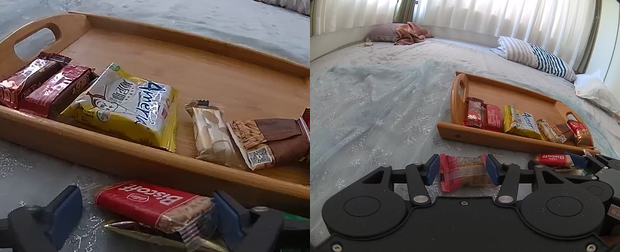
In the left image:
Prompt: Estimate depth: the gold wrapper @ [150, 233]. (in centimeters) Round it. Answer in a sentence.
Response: In this image, the depth of the gold wrapper @ [150, 233] is roughly 14 centimeters.

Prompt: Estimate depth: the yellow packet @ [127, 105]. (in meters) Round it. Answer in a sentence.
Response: The range from the camera to the yellow packet @ [127, 105] is 0.22 meters.

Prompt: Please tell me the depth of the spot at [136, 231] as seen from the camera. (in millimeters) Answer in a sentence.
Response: The camera sees the spot at [136, 231] at a depth of 140 millimeters.

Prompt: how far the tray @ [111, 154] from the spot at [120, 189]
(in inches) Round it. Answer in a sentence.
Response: The tray @ [111, 154] and the spot at [120, 189] are 1 inch apart.

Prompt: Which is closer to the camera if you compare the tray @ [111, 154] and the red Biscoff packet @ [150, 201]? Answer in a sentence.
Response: Weighing the tray @ [111, 154] against the red Biscoff packet @ [150, 201] for camera distance, the nearer is the red Biscoff packet.

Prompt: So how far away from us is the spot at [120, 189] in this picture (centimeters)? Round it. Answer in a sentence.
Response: Relative to the camera, the spot at [120, 189] sits at a depth of 15 centimeters.

